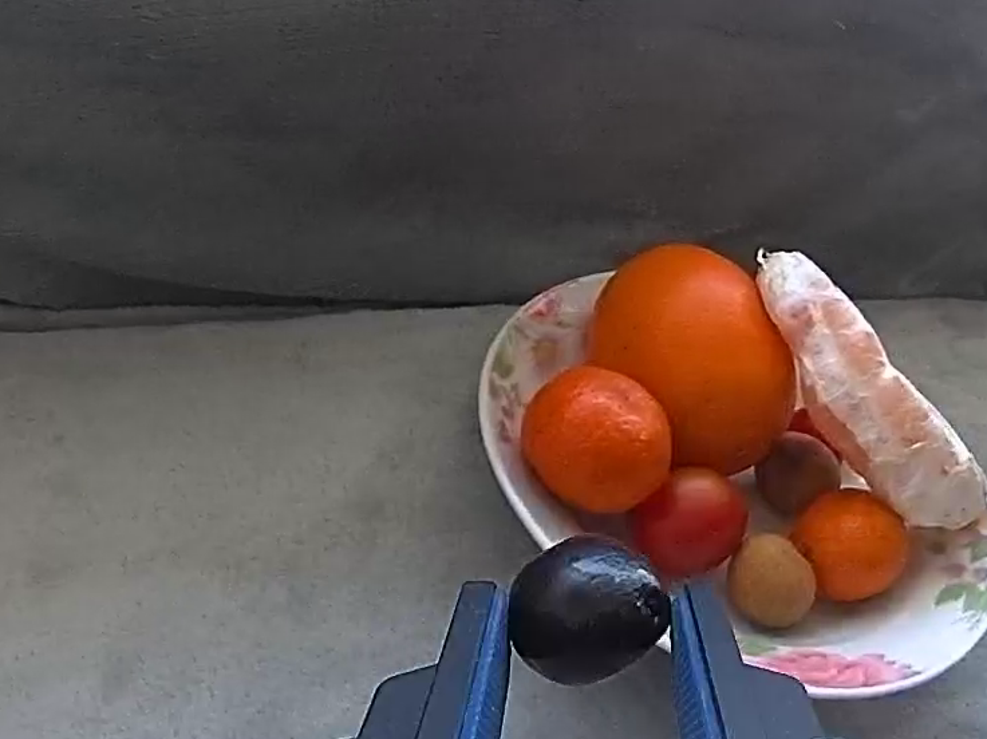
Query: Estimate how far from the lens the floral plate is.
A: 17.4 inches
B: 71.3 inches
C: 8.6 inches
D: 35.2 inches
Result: C
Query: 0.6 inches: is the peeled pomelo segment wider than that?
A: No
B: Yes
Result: B
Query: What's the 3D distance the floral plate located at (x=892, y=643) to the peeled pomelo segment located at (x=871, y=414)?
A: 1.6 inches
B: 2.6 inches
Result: B
